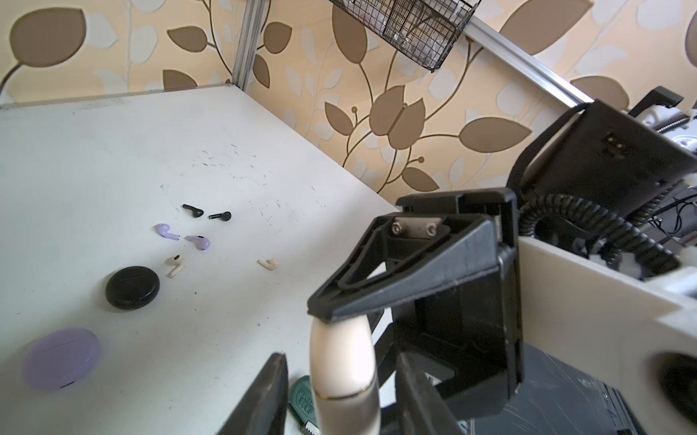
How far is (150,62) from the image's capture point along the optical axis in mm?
549

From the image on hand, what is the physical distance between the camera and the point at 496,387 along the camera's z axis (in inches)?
4.64

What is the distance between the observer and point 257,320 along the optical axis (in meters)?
0.34

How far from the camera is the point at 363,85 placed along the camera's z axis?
702mm

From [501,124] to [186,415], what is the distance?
0.76 meters

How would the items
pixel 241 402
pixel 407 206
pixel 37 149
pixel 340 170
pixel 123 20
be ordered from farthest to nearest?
pixel 340 170 → pixel 123 20 → pixel 37 149 → pixel 407 206 → pixel 241 402

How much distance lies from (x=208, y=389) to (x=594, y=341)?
327 mm

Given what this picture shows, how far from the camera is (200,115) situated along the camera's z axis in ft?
1.91

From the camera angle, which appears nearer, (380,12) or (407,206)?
(407,206)

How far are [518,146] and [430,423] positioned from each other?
0.72 m

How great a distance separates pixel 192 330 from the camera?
300 mm

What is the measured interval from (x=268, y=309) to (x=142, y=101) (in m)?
0.49

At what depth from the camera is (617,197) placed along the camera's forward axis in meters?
0.14

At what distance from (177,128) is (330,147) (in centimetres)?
41.3

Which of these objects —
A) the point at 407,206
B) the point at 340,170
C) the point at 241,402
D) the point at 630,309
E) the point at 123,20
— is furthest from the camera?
the point at 340,170

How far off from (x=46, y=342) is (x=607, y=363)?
1.303 feet

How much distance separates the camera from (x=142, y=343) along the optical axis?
27.0 cm

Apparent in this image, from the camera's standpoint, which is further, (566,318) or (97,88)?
(97,88)

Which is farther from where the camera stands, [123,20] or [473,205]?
[123,20]

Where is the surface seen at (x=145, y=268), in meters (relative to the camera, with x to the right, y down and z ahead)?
(-0.245, 0.058, 0.303)

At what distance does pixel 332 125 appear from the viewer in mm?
778

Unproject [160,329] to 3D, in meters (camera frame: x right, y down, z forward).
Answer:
(-0.214, 0.120, 0.285)

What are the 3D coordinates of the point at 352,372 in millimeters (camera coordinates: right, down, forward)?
(1, 45, 79)
